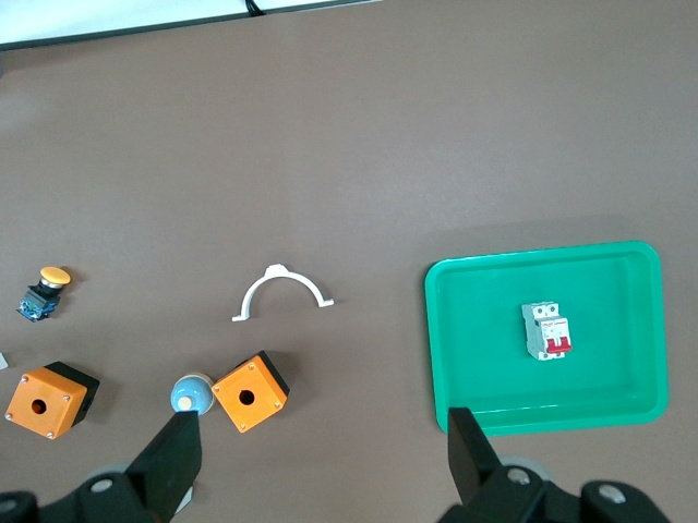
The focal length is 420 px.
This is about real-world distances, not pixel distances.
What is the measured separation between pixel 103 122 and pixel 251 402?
1.541 ft

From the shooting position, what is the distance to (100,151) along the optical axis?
63.0cm

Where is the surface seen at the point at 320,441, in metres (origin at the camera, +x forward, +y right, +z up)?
(0.646, -0.048, -0.275)

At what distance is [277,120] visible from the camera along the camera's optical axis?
2.034 ft

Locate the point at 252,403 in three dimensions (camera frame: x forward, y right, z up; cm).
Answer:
(58.0, -13.6, -19.4)

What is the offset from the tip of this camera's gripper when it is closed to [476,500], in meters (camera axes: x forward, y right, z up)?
(-0.069, 0.039, 0.006)

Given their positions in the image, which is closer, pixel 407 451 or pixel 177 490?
pixel 177 490

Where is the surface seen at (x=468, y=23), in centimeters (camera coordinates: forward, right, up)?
(60.4, 16.8, 34.6)

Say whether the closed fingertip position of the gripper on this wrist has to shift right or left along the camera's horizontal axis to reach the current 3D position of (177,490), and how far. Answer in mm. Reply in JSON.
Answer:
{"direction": "left", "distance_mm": 43}

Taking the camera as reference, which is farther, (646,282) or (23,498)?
(646,282)

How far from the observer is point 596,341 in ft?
2.05

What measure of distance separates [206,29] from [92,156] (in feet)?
0.84

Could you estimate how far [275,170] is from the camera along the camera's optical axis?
2.048 ft

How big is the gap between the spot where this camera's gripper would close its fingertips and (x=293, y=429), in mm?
527

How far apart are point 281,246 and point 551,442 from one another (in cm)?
50.4

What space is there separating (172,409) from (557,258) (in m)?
0.62

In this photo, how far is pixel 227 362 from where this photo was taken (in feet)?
2.11

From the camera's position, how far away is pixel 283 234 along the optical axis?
24.78 inches

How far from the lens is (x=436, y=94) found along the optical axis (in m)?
0.61

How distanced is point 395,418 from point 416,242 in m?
0.27

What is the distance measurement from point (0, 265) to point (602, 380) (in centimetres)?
93.3

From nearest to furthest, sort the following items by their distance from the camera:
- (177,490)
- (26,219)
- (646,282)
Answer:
(177,490) → (646,282) → (26,219)

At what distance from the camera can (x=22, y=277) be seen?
64.4 centimetres

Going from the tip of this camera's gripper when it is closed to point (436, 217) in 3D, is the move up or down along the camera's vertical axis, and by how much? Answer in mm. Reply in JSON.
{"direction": "up", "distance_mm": 127}

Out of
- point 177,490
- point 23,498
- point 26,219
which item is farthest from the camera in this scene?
point 26,219

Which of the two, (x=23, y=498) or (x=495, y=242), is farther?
(x=495, y=242)

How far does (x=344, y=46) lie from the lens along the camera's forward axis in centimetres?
61.1
